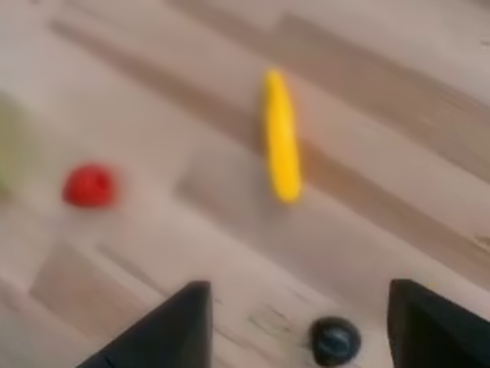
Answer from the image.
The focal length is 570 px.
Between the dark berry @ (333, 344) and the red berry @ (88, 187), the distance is 14.6 cm.
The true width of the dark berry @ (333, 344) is 2.4 cm.
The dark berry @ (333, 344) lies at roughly 26.1 cm from the camera.
